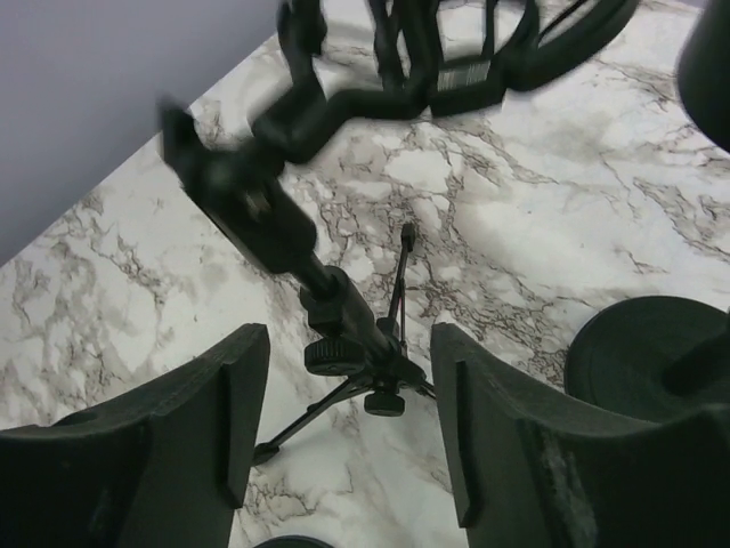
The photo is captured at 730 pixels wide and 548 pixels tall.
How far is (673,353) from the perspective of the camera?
0.248 meters

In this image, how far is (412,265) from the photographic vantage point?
333 mm

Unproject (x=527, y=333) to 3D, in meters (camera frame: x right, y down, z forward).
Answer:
(0.104, 0.037, 0.290)

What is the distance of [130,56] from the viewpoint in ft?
1.478

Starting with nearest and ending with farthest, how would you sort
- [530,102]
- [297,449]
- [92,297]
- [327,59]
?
[297,449] < [530,102] < [92,297] < [327,59]

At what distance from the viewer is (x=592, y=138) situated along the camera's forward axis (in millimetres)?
340

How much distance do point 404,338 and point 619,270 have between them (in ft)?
0.489

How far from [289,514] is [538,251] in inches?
9.44

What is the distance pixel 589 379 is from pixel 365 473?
0.478 feet

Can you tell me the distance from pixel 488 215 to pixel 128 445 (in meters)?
0.307

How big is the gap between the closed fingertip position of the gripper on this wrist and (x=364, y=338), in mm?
30

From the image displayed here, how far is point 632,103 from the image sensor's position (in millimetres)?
344

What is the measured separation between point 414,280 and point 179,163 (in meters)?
0.239

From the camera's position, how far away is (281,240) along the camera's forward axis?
11.7 cm

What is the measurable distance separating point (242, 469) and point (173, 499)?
0.137ft

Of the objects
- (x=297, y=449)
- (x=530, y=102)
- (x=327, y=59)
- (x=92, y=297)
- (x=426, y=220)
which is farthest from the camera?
(x=327, y=59)

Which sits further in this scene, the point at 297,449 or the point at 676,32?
the point at 676,32

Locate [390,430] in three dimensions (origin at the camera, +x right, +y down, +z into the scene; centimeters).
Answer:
(1.4, 9.9, 28.6)

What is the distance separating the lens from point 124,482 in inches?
2.42

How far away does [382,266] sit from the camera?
0.339m

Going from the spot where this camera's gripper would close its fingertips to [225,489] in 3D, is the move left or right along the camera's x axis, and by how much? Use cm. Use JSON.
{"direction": "left", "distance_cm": 2.7}

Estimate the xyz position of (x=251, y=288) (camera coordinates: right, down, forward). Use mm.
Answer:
(-94, 9, 360)

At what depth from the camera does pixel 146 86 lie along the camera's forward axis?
47.6cm

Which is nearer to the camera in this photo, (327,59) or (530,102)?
(530,102)

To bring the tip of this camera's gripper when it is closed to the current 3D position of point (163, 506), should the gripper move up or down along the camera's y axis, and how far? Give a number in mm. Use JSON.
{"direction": "down", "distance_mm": 18}

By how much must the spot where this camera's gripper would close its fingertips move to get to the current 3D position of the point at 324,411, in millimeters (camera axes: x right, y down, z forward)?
(-23, 72, 154)
